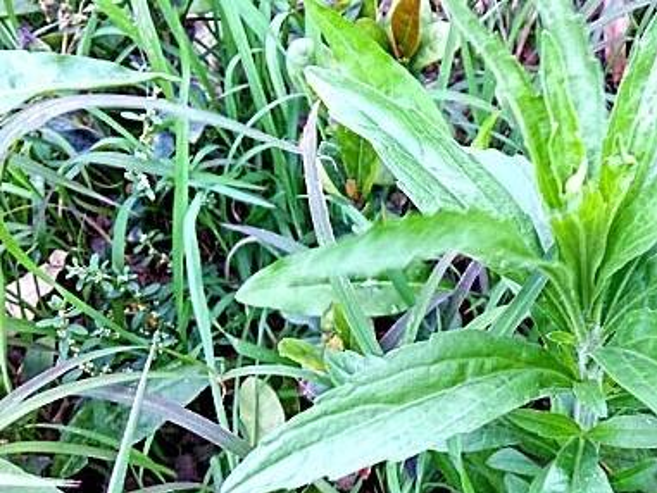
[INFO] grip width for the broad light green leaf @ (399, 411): 24 millimeters
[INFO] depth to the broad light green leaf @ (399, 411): 445 millimeters
